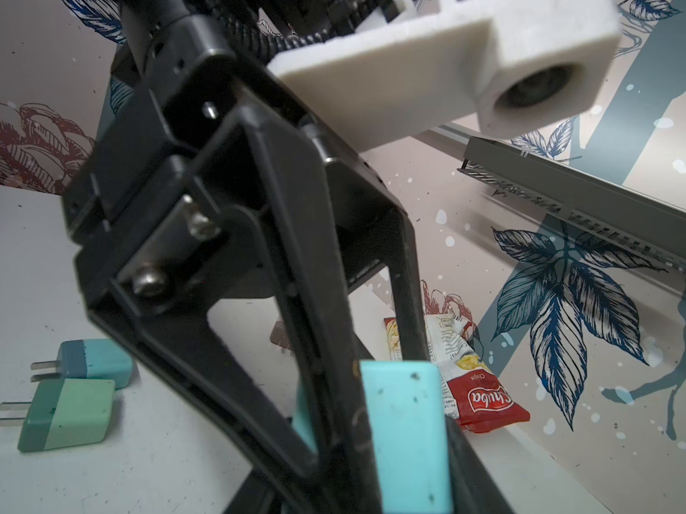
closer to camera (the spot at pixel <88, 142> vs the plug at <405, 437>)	The plug at <405, 437>
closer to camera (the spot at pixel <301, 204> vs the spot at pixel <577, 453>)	The spot at pixel <301, 204>
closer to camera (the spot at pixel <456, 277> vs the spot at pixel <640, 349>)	The spot at pixel <640, 349>
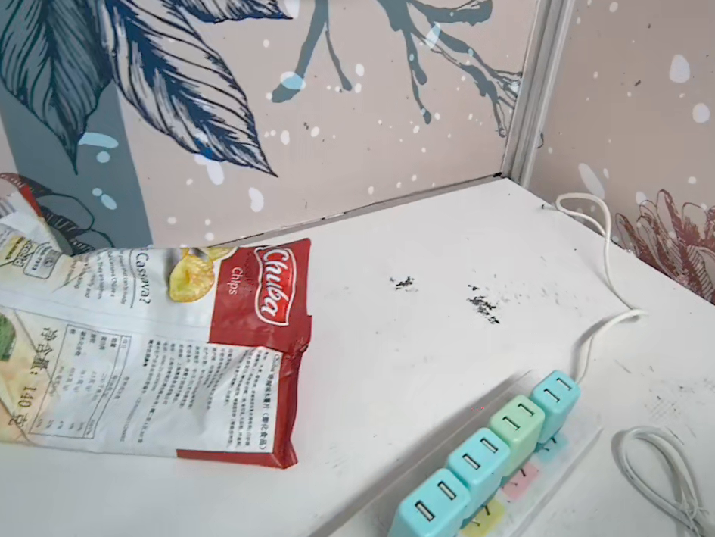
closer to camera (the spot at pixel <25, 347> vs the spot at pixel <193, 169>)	The spot at pixel <25, 347>
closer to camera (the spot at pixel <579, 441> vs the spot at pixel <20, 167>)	The spot at pixel <579, 441>
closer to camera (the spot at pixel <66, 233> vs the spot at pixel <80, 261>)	The spot at pixel <80, 261>
